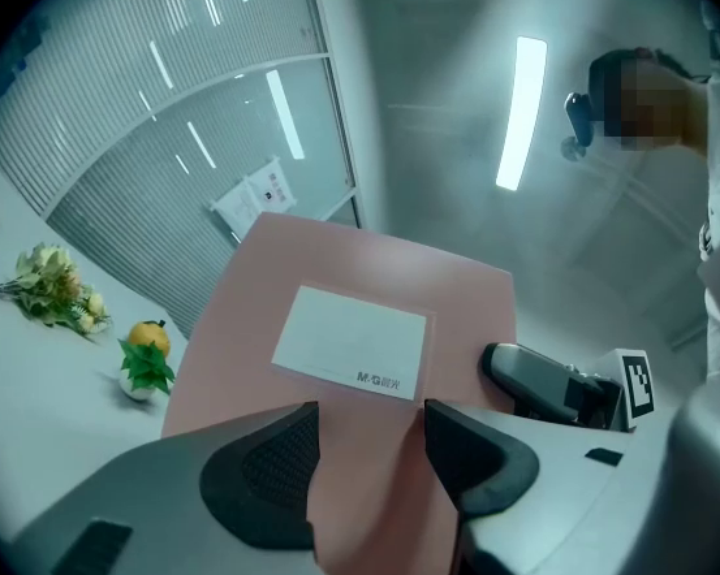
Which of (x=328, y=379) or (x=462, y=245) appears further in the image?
(x=462, y=245)

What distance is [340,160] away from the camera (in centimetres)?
150.8

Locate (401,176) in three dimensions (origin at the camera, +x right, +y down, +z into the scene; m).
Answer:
(0.495, -1.389, 2.257)

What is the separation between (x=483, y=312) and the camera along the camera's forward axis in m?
0.123

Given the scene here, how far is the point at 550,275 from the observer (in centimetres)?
204.5

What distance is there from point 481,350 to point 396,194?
2.764 metres

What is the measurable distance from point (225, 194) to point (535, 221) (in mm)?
2867

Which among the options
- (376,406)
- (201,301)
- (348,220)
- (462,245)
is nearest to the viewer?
(376,406)

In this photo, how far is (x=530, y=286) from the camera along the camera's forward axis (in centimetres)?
213.1

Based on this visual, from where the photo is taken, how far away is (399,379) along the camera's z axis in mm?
95

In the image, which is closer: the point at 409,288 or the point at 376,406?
the point at 376,406

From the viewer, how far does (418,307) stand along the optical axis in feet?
0.363

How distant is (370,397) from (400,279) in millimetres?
69

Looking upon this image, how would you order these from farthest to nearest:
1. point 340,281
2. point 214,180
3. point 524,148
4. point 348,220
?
point 348,220, point 524,148, point 214,180, point 340,281

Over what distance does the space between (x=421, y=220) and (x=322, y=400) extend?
2.934 metres

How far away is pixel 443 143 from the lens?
5.505 feet

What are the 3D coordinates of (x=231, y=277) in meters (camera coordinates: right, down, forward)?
(-0.083, -0.007, 0.116)

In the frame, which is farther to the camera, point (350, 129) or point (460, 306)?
point (350, 129)

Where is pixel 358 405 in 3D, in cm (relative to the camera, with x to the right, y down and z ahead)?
(-0.1, 6.0, 9.0)

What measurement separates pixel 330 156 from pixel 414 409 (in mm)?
1724

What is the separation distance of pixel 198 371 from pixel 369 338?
4.12 inches

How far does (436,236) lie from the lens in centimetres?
277.9

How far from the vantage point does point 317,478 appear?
0.072 m
